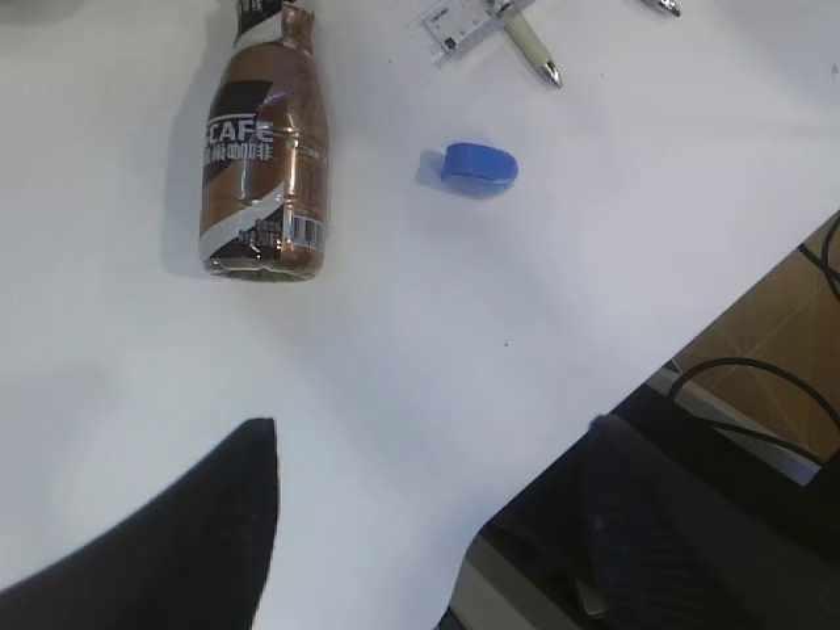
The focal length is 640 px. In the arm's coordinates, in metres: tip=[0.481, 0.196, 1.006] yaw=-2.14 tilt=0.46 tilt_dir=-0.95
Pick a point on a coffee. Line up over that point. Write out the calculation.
Coffee: at (263, 159)
Where the gripper would land: (347, 376)
Error right in the image ≈ -0.044 m
Error up in the image ≈ 0.102 m
Image right, in the arm's axes = (cos(yaw), sin(yaw)) = (cos(-2.14), sin(-2.14)) = (-0.539, -0.842)
Image up, in the arm's axes = (-sin(yaw), cos(yaw)) = (0.842, -0.539)
Move = error right · image right + error up · image up = -0.044 · (-0.539, -0.842) + 0.102 · (0.842, -0.539) = (0.110, -0.018) m
Goal = tip + move = (0.481, 0.196) + (0.110, -0.018) = (0.591, 0.178) m
Distance to move = √(0.110² + (-0.018)²) = 0.111 m
Already lined up (within 0.02 m)? 0.111 ≥ 0.02, so no
